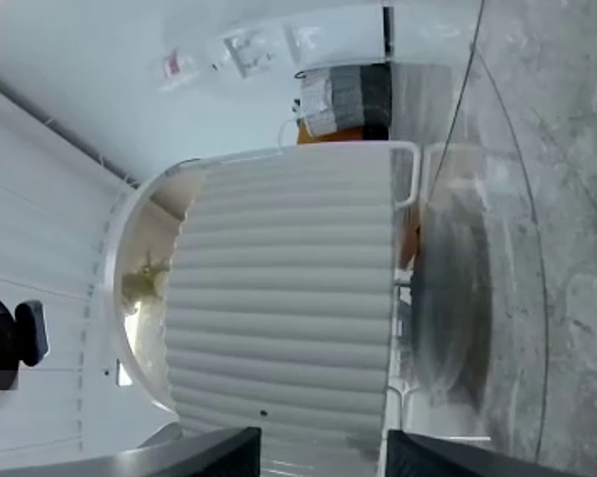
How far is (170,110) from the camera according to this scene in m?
1.966

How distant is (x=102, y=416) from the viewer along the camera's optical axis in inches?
74.48

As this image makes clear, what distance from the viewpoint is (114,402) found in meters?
2.160

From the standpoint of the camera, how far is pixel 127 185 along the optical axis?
2672 millimetres

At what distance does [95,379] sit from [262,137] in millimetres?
2753

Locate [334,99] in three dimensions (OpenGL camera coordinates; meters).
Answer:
(0.151, 0.650, -1.152)

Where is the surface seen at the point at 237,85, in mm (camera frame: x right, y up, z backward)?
(-428, 1078, -1734)

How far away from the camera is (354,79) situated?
1.150 meters

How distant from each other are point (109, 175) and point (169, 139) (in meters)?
0.910

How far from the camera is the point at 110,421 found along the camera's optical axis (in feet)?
6.669

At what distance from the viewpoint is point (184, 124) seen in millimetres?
2100

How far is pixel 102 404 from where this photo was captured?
76.22 inches

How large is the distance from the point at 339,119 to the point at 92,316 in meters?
2.836

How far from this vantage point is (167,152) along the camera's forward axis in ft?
8.044

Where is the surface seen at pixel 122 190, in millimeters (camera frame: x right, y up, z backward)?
(-2009, 638, -2729)
